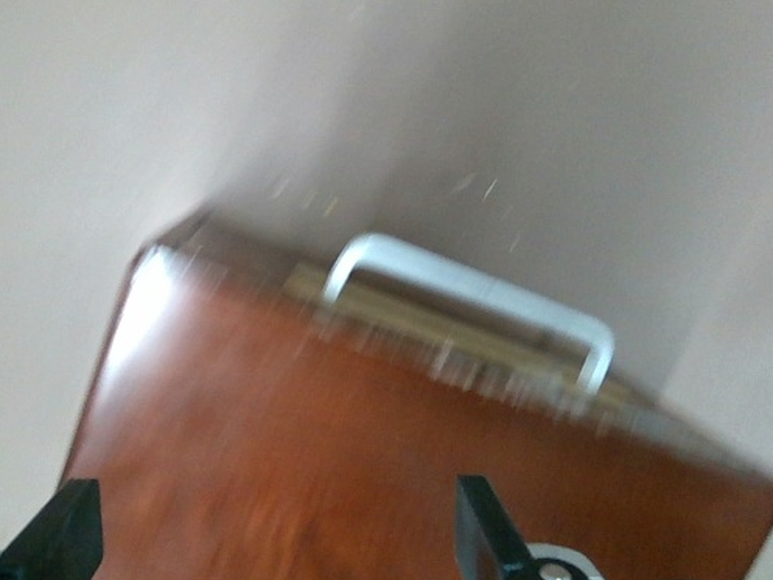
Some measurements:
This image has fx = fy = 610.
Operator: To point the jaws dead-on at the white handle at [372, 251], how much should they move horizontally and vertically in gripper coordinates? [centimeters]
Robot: Right 3.9 centimeters; up 6.0 centimeters
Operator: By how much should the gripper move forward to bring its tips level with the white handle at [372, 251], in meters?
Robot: 0.164 meters
